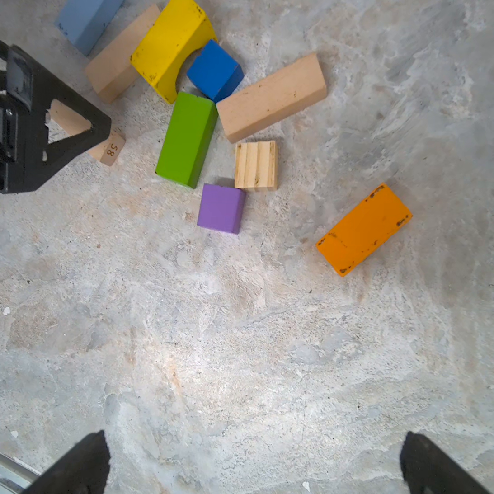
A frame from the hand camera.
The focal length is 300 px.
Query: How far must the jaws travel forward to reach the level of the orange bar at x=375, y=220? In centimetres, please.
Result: Roughly 13.2 centimetres
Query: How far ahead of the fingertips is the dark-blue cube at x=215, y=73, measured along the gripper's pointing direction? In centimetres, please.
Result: Roughly 19.7 centimetres
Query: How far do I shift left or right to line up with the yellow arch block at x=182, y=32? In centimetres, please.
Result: Left: 4.5 centimetres
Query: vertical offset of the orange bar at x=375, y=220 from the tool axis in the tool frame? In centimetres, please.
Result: Up: 3.0 centimetres
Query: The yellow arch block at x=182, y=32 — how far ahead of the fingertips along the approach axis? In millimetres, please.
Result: Roughly 199 millimetres
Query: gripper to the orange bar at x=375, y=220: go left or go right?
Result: Right
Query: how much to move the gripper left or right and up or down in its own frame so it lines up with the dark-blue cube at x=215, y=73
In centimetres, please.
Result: Left: 2.4 centimetres, then up: 11.3 centimetres
